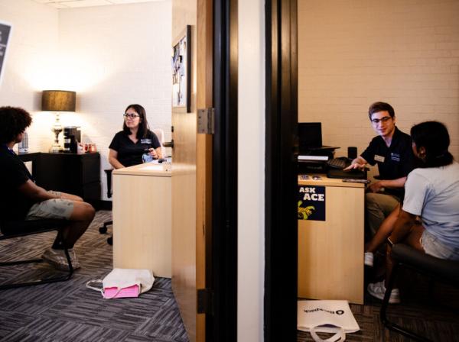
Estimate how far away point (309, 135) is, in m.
3.531
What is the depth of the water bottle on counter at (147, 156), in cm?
404.7
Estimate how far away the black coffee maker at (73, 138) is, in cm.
511.3
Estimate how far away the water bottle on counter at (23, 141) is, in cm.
477.7
